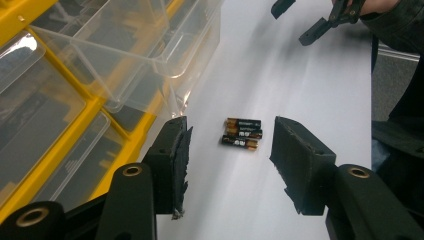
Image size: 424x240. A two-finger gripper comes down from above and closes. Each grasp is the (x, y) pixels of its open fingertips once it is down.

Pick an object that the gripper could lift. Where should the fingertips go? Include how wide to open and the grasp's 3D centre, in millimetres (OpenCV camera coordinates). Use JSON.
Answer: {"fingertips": [[219, 129], [268, 139]], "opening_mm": 72, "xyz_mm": [46, 21, 314]}

